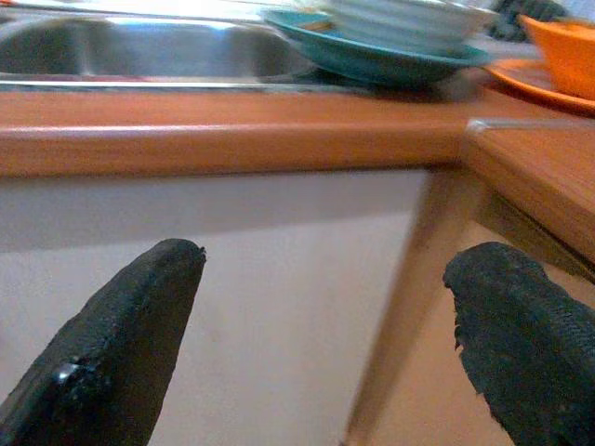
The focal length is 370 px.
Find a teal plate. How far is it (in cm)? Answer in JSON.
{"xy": [364, 62], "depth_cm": 30.5}
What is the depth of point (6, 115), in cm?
22.1
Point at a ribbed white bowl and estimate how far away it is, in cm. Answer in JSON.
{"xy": [430, 27], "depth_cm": 30.6}
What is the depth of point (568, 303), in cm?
6.8
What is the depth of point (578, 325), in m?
0.063
